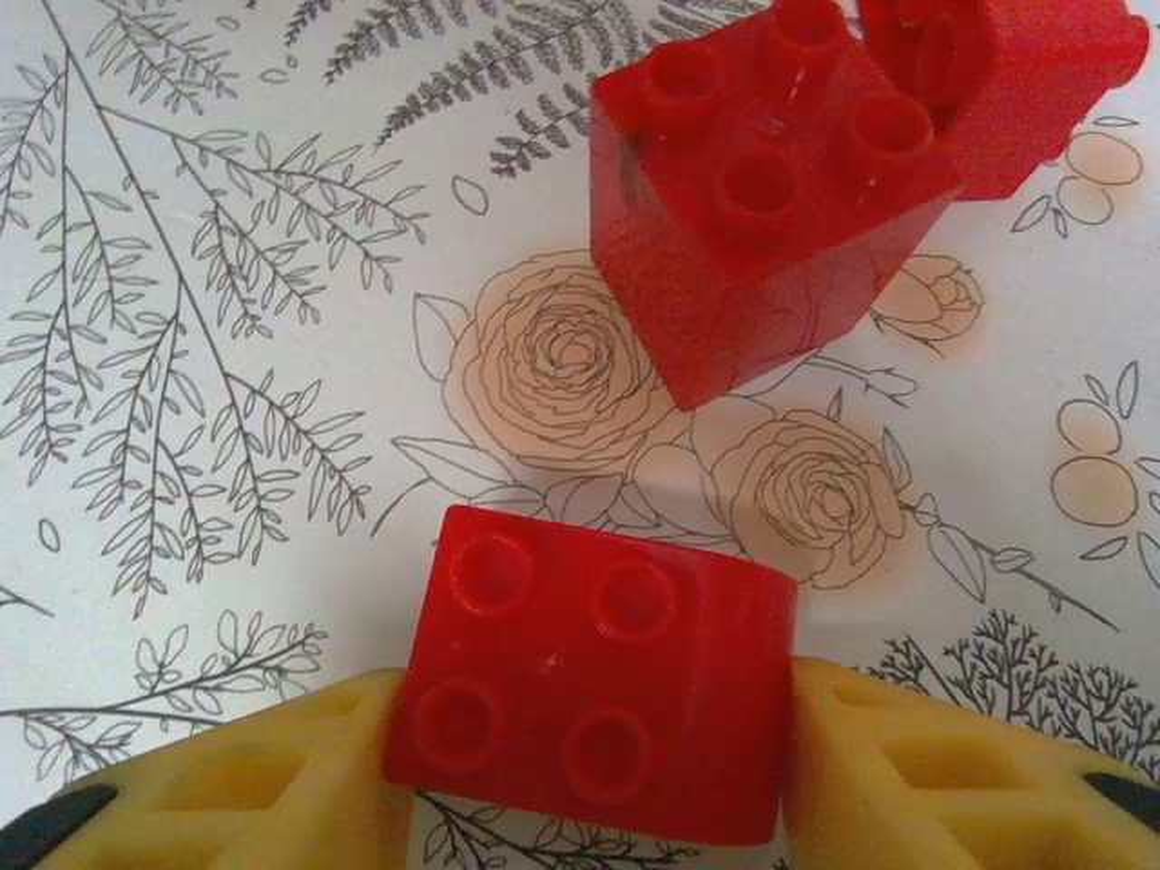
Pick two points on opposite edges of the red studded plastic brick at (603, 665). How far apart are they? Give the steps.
Real size ≈ 3.1 cm
Opposite edges: (574, 818), (628, 537)
Apparent size = √((628 − 574)² + (818 − 537)²) = 286 px
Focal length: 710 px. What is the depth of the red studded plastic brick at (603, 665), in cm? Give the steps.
Distance from the camera = focal length × real size ÷ apparent size = 710 × 3.1 ÷ 286 = 7.7 cm
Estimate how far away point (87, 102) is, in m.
0.130
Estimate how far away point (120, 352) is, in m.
0.114
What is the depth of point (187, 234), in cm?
12.1
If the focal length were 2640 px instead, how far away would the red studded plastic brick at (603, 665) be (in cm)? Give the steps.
Distance from the camera = focal length × real size ÷ apparent size = 2640 × 3.1 ÷ 286 = 28.6 cm
